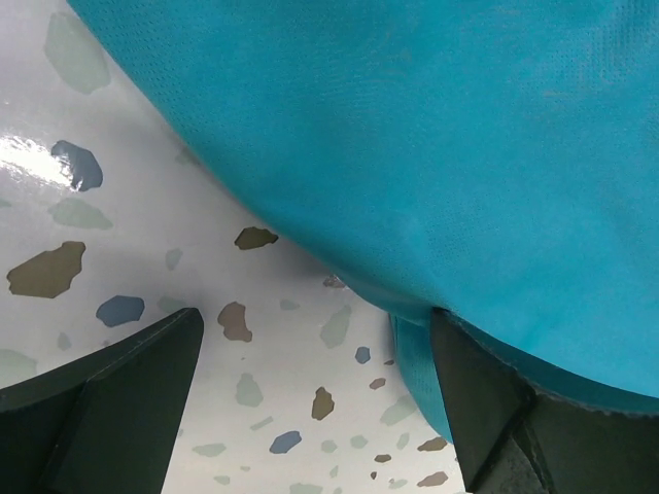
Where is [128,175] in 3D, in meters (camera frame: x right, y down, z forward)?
(-0.065, -0.024, 0.125)

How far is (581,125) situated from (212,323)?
0.525 feet

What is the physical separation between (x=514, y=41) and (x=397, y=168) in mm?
56

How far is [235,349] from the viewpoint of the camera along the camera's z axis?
0.529 ft

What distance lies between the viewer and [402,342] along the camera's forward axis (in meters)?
0.182

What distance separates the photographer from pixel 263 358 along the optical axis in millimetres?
167

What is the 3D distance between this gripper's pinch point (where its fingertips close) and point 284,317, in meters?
0.020

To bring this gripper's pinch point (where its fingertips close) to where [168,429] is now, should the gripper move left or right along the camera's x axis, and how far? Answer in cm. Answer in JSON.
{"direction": "left", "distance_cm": 4.1}

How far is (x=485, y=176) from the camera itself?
0.151m

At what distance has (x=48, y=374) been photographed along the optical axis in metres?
0.086

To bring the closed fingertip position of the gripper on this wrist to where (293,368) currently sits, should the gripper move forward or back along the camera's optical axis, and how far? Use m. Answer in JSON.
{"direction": "forward", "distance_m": 0.026}

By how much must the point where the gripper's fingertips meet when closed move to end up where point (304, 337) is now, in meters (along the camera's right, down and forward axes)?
(-0.005, 0.012, 0.021)

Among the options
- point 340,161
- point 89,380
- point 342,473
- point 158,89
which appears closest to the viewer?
point 89,380

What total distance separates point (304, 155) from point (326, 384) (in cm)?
10.6

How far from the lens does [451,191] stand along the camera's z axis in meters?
0.150

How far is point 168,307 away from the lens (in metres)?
0.146

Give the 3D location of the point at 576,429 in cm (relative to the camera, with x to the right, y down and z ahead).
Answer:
(3.6, 2.7, 6.0)

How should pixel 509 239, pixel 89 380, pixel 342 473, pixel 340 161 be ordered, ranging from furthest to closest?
pixel 342 473, pixel 509 239, pixel 340 161, pixel 89 380

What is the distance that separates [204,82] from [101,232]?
5.8 centimetres

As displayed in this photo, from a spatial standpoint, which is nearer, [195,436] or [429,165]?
[429,165]

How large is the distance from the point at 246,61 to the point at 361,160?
0.156 feet

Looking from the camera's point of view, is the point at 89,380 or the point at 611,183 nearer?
the point at 89,380

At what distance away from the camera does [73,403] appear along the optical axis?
7.5cm

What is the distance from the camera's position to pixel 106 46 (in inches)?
4.28

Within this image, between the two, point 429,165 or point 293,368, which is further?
point 293,368

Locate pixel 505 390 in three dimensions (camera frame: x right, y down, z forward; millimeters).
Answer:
(36, 30, 85)

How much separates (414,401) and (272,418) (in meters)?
0.074
